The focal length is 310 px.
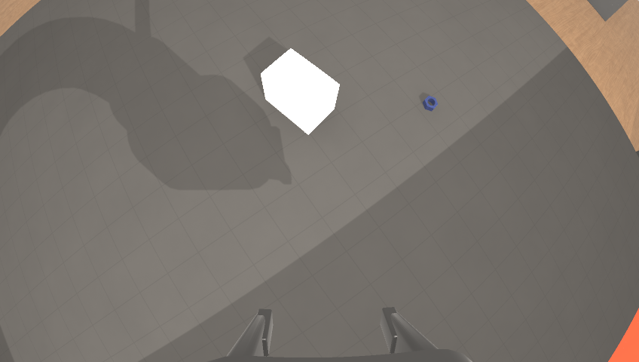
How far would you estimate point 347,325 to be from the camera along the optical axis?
24.2 cm

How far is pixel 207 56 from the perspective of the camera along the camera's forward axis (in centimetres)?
29.5

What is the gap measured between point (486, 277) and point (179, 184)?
0.971 ft

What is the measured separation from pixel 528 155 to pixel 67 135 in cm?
51.0

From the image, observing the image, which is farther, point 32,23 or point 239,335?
point 32,23

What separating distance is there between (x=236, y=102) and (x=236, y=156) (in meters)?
0.055

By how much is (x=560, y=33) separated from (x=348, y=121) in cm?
209.3

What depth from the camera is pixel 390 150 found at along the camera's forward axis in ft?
0.923

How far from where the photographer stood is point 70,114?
0.272 m

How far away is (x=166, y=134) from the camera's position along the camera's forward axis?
0.893 ft

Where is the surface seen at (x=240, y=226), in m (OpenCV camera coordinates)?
(-0.066, 0.038, 0.256)

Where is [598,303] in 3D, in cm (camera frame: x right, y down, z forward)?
(34.1, 15.0, 25.4)

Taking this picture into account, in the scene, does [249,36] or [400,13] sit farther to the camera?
[400,13]

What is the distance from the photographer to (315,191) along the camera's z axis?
268 mm

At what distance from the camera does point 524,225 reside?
27.2 centimetres

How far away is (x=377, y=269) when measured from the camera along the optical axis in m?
0.255
